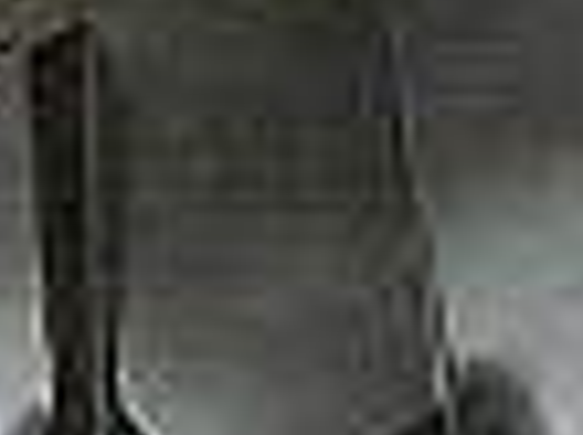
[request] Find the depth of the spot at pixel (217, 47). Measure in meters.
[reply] Approx. 0.468 meters
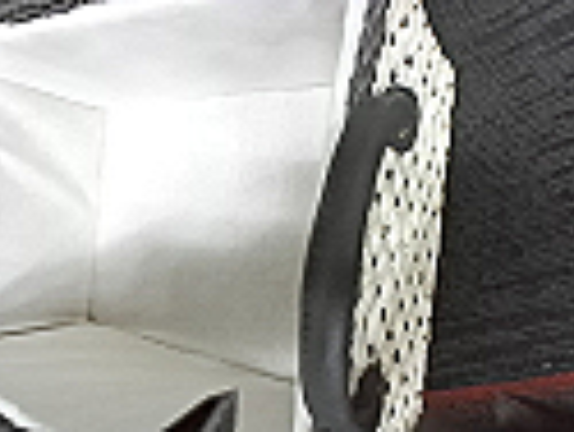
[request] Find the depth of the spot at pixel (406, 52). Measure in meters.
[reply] Approx. 0.194 meters
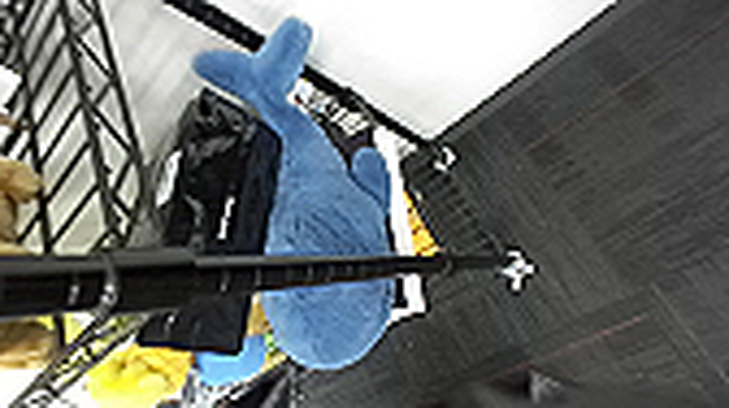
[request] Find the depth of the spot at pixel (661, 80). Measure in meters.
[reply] Approx. 0.885 meters
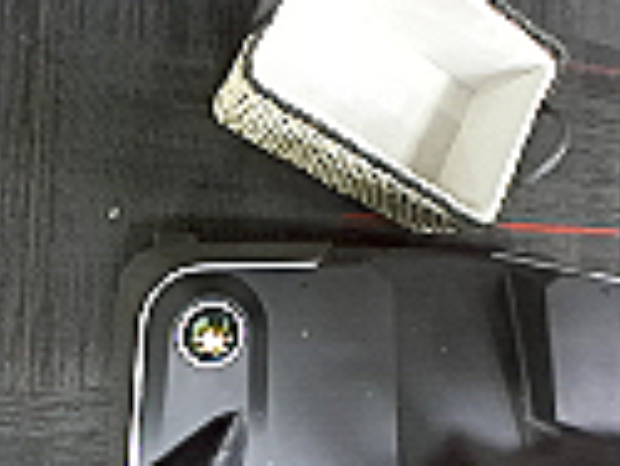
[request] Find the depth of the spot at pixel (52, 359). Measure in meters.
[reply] Approx. 0.548 meters
